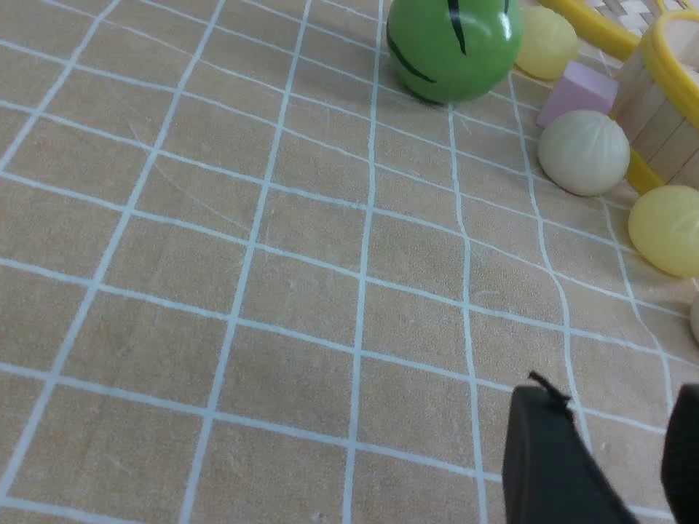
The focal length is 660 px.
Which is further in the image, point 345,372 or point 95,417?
point 345,372

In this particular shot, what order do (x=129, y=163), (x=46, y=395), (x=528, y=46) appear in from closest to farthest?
1. (x=46, y=395)
2. (x=129, y=163)
3. (x=528, y=46)

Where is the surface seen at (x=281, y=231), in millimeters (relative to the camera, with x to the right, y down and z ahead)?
(-28, -13, 272)

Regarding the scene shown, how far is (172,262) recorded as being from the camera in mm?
242

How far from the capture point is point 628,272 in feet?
1.12

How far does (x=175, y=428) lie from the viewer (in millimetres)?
200

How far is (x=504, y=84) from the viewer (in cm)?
43.8

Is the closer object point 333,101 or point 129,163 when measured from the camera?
point 129,163

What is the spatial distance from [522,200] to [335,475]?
200 millimetres

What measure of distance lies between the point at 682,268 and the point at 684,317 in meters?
0.03

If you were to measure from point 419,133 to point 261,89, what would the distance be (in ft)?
0.29

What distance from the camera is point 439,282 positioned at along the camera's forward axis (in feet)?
0.94

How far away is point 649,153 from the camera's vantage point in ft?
1.30

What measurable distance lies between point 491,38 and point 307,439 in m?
0.23

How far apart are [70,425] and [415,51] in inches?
9.97

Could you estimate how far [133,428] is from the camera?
0.643 ft

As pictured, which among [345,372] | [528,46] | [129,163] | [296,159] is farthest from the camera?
[528,46]

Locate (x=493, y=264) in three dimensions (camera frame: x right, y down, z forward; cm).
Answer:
(6.7, 0.1, 30.6)

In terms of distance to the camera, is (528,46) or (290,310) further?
(528,46)

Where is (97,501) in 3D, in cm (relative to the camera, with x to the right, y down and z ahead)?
(-6.8, 6.5, 17.9)

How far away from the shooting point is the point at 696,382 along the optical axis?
0.30 meters

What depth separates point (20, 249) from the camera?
0.22 meters

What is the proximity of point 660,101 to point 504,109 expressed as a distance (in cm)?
9.0
